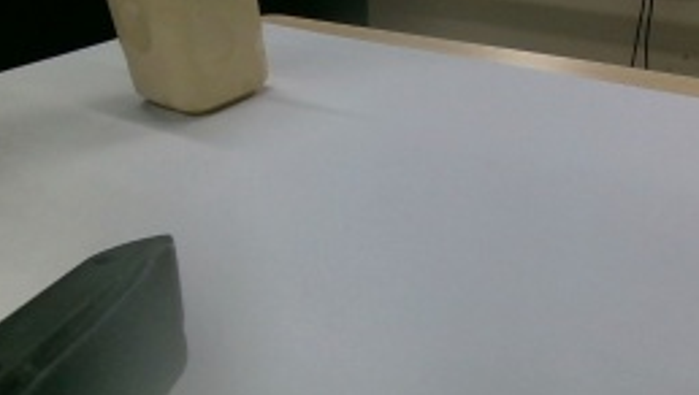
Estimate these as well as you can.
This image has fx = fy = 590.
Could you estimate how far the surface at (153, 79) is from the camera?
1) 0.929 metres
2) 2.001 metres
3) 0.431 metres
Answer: 3
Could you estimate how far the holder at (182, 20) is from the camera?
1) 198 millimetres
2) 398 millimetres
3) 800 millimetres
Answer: 2
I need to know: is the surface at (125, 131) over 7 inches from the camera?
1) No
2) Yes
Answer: 2
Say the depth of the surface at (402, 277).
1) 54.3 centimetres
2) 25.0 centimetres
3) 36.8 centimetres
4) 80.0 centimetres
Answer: 2
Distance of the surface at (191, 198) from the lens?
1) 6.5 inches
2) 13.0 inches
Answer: 2
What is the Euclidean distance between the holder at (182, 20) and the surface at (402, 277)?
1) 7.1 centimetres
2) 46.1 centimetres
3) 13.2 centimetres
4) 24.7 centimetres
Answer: 4
